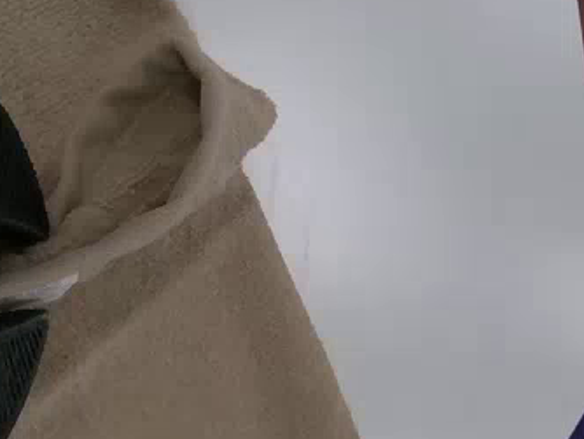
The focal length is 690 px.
camera-to-spot at (563,333) distance: 61.3 cm.
the spot at (534,292) depth from viewpoint: 56.4 cm.
the spot at (521,436) observed depth: 58.1 cm.
distance camera to the spot at (364,432): 42.9 cm.
measured depth of the spot at (118,282): 28.3 cm.
